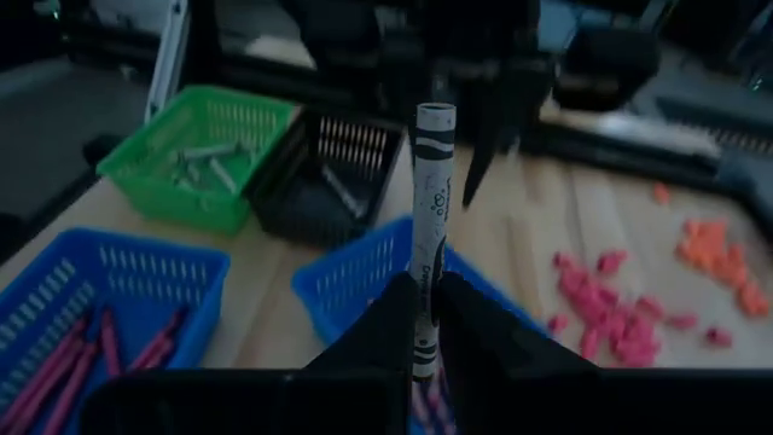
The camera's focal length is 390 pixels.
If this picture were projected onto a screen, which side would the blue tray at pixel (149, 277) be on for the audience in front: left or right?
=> Left.
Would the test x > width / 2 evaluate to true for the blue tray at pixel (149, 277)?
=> No.
